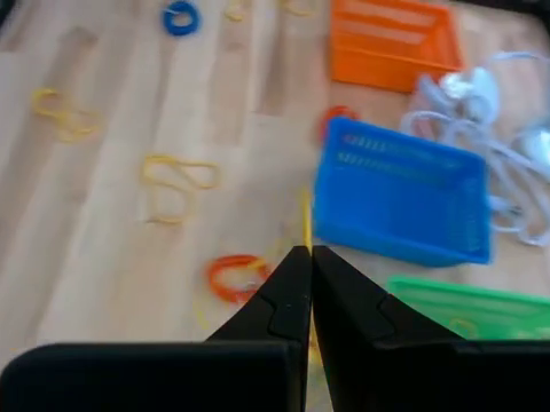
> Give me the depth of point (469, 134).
about 0.406 m
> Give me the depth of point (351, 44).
about 0.484 m
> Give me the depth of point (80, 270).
about 0.308 m
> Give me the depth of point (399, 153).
about 0.365 m
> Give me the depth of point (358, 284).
about 0.079 m
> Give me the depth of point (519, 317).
about 0.310 m
